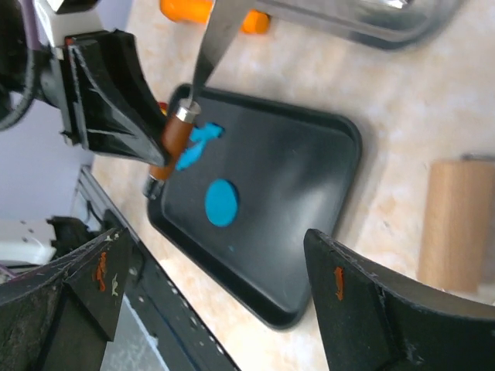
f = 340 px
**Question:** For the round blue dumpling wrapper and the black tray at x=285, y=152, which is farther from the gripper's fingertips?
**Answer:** round blue dumpling wrapper

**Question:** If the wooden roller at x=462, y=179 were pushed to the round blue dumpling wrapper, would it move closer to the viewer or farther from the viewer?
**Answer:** farther

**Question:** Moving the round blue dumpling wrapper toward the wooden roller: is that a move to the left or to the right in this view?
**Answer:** right

